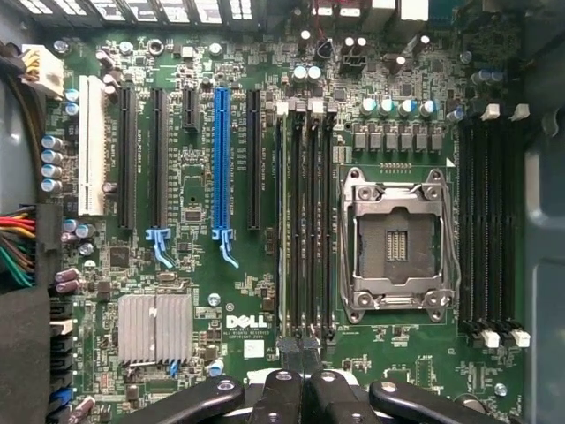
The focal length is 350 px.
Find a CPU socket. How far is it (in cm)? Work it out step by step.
Pixel: (397, 245)
Endpoints: (398, 183), (399, 309)
Span in the image = sqrt((399 - 398)**2 + (309 - 183)**2) = 126 px
Actual span ~ 8.4 cm
Distance = focal length * actual span / span in the image = 350 * 8.4 / 126 = 23.3 cm
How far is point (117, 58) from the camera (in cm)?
22.8
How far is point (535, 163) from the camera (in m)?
0.235
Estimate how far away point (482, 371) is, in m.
0.238
